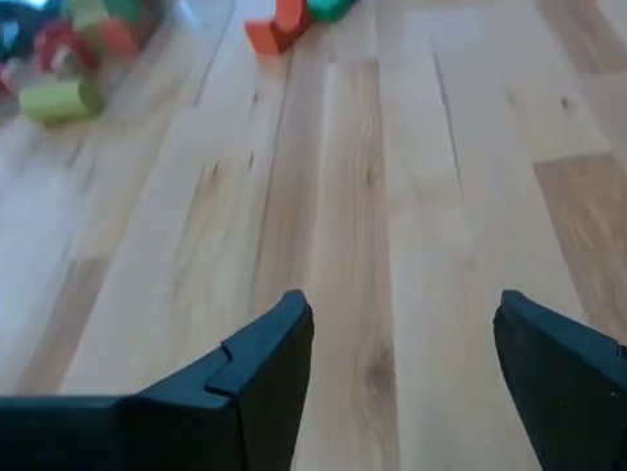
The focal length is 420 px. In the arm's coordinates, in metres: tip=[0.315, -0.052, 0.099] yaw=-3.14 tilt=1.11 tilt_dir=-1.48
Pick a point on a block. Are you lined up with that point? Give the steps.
Block: at (67, 100)
Going straight down, the gripper lands at: (424, 431)
Error right in the picture ≈ -0.279 m
Error up in the picture ≈ 0.273 m
Picture right, in the arm's axes = (cos(yaw), sin(yaw)) = (cos(-3.14), sin(-3.14)) = (-1.000, -0.002)
Picture up, in the arm's axes = (-sin(yaw), cos(yaw)) = (0.002, -1.000)
Move = error right × picture right + error up × picture up = -0.279 × (-1.000, -0.002) + 0.273 × (0.002, -1.000) = (0.280, -0.272) m
Target = tip + move = (0.315, -0.052) + (0.280, -0.272) = (0.595, -0.324) m
Distance to move = √(0.280² + (-0.272)²) = 0.390 m
Lined up (within 0.02 m)? 0.390 ≥ 0.02, so no
